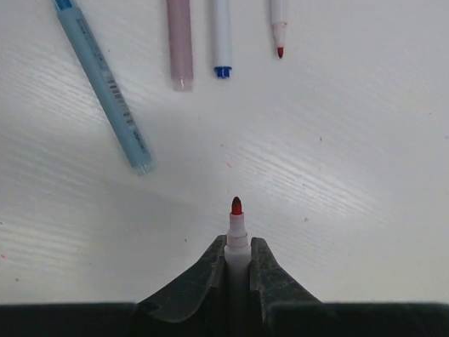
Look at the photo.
The blue pen near (91, 57) sits 111 millimeters from the gripper's fingertips.
Ignoring sideways offset, the blue cap near (223, 71) is ahead of the fingertips along the approach axis by 84 millimeters.
The side-to-side move that centers the gripper on the blue cap near (223, 71) is 11 millimeters left.
